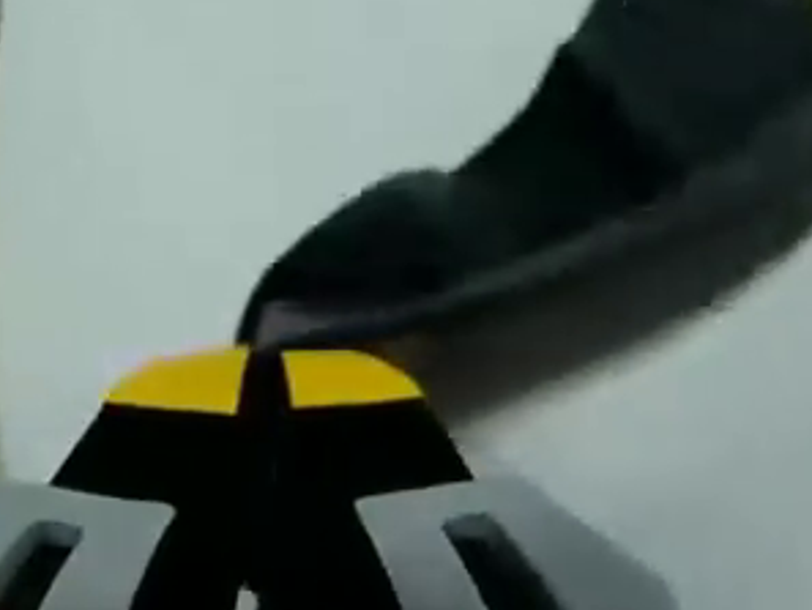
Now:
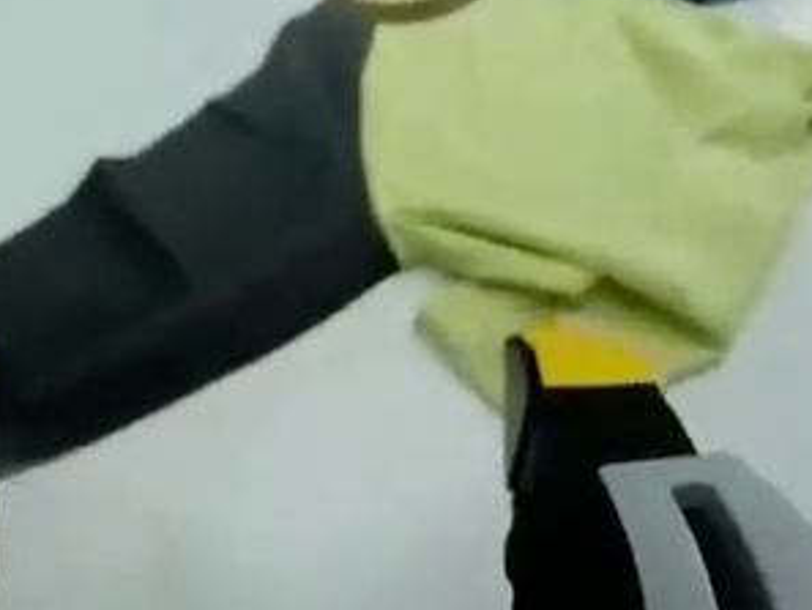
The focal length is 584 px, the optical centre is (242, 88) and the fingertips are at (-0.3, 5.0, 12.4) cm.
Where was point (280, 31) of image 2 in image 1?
out of view
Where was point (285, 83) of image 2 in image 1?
out of view
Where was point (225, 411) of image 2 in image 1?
[762, 330]
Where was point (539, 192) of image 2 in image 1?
out of view
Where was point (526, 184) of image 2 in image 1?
out of view
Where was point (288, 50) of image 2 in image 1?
out of view
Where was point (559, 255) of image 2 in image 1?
out of view
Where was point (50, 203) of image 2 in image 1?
[515, 103]
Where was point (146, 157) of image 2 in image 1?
[587, 31]
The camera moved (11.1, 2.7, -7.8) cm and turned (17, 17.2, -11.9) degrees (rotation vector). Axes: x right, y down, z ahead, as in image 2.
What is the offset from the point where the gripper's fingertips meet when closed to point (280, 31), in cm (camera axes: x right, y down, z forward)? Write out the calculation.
In image 1: out of view, so can't triangulate
Depth ≈ 36.3 cm
Right of the camera = (x − centre x) × depth ÷ focal length = (280 − 242) × 36.3 ÷ 584 = 2.4 cm
Down from the camera = (y − centre y) × depth ÷ focal length = (31 − 88) × 36.3 ÷ 584 = -3.5 cm
From the fingertips = (right, down, depth) − fingertips = (2.4, -3.5, 36.3) − (-0.3, 5.0, 12.4) = (2.7, -8.5, 23.9) cm
Would the fingertips close on that exact spot? no
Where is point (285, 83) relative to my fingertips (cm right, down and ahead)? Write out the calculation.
In image 1: out of view, so can't triangulate
Depth ≈ 32.7 cm
Right of the camera = (x − centre x) × depth ÷ focal length = (285 − 242) × 32.7 ÷ 584 = 2.4 cm
Down from the camera = (y − centre y) × depth ÷ focal length = (83 − 88) × 32.7 ÷ 584 = -0.3 cm
From the fingertips = (right, down, depth) − fingertips = (2.4, -0.3, 32.7) − (-0.3, 5.0, 12.4) = (2.7, -5.3, 20.3) cm
Would the fingertips close on that exact spot? no
